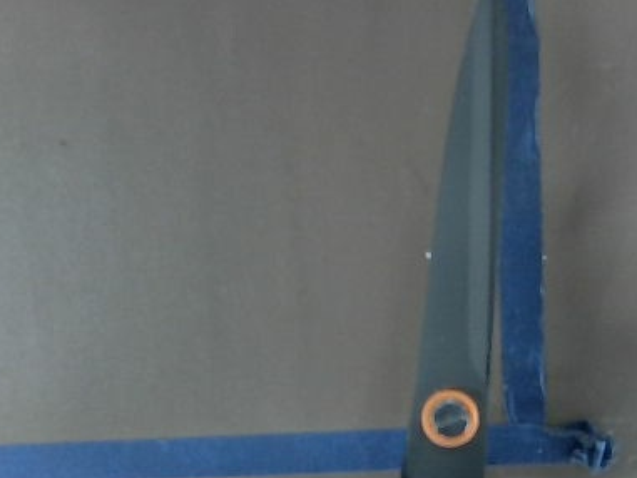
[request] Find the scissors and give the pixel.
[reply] (462, 350)
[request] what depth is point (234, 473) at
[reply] The camera is 183 mm from point (234, 473).
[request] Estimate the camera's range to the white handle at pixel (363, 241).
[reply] I can't tell, because I don't see any white handle.
